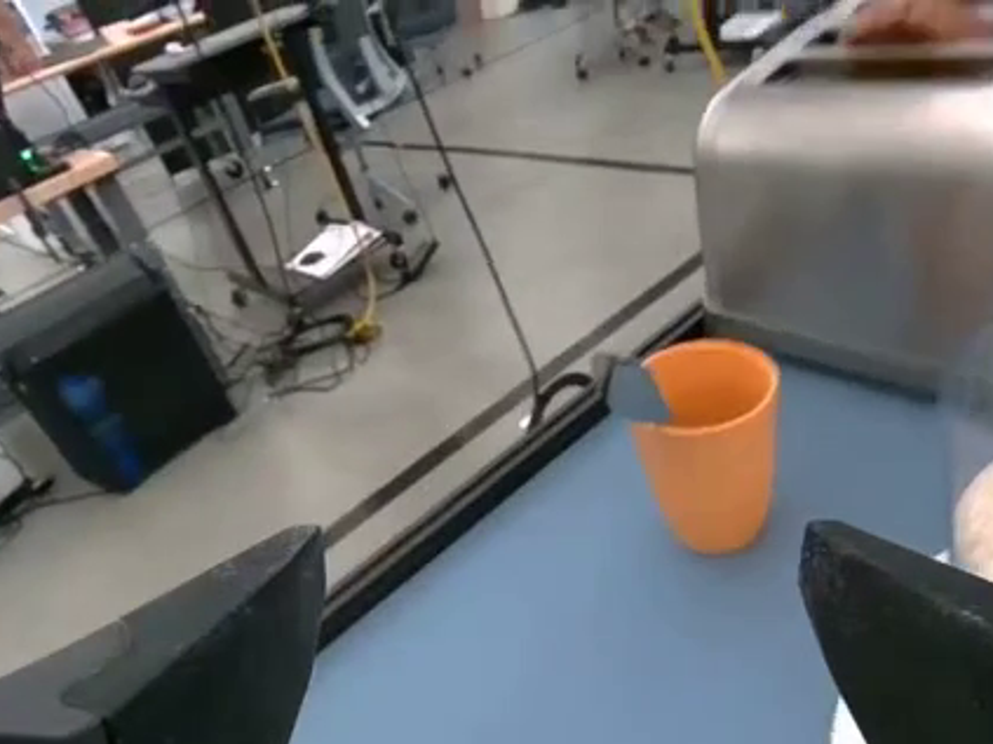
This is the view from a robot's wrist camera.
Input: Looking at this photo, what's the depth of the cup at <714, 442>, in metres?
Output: around 0.374 metres
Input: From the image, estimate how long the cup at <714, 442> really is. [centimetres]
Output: around 11.9 centimetres
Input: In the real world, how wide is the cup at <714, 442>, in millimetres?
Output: around 69 millimetres
